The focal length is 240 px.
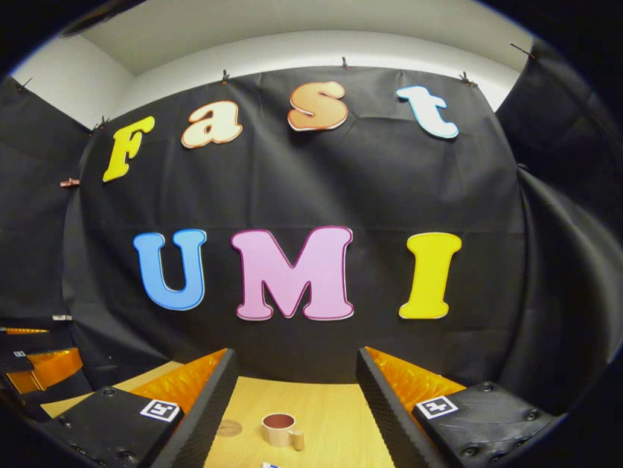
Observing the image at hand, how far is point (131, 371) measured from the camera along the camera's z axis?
27.27 inches

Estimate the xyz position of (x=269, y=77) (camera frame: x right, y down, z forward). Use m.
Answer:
(-0.149, -0.711, 0.749)

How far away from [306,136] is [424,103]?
48.4 cm

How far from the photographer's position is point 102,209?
74.4 centimetres

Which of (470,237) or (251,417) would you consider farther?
(470,237)

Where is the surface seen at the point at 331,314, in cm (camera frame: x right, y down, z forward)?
(6.2, 26.6, 66.0)

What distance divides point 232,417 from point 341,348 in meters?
0.418

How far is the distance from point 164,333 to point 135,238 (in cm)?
44.0

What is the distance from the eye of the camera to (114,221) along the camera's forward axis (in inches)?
28.94

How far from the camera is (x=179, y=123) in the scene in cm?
74.6

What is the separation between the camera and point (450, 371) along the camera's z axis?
0.622 m

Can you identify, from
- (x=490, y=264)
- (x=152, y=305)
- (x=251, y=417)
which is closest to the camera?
(x=251, y=417)

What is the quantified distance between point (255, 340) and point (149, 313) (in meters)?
0.453

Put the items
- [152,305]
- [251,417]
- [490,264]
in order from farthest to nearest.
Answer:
[152,305]
[490,264]
[251,417]

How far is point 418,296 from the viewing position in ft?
2.125

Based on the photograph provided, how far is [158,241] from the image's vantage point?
28.03 inches

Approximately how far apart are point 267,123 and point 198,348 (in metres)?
0.965

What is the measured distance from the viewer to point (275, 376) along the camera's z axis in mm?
701

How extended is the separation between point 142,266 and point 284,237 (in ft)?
1.833

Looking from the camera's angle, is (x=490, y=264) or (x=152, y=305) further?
(x=152, y=305)

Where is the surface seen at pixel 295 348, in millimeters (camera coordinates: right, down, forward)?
(-44, 409, 676)

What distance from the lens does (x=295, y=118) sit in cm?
72.1
